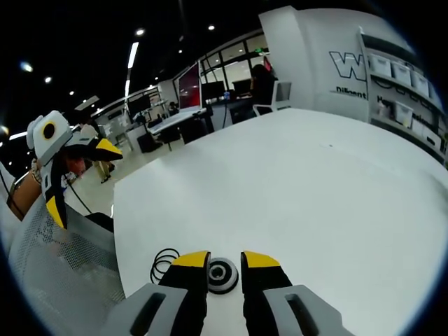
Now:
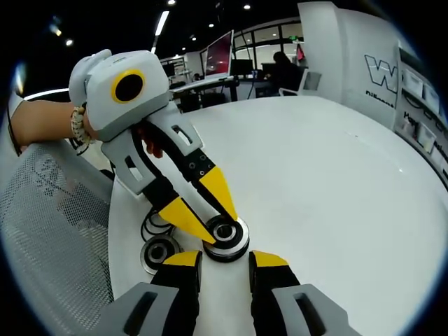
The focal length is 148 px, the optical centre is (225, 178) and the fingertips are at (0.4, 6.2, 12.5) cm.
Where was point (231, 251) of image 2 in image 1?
[224, 286]
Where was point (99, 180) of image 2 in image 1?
[100, 233]
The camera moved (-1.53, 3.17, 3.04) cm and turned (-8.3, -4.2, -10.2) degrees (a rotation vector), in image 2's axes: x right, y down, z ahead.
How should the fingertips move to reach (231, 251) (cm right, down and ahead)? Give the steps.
Match in image 1: (224, 286)
Lens distortion: too large to triangulate
Estimated depth ≈ 11.1 cm
Right of the camera ≈ 0.4 cm
Down from the camera ≈ 6.0 cm
From the fingertips = (right, down, depth) - fingertips = (0.4, 6.0, 11.1) - (0.4, 6.2, 12.5) = (0.0, -0.2, -1.4) cm
If I closed now, would that point be between the fingertips? yes
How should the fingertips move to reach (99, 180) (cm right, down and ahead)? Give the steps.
Match in image 1: (100, 233)
Lens distortion: too large to triangulate
Estimated depth ≈ 20.7 cm
Right of the camera ≈ -24.3 cm
Down from the camera ≈ 0.5 cm
From the fingertips = (right, down, depth) - fingertips = (-24.3, 0.5, 20.7) - (0.4, 6.2, 12.5) = (-24.7, -5.7, 8.2) cm
If I closed now, would that point be between the fingertips? no
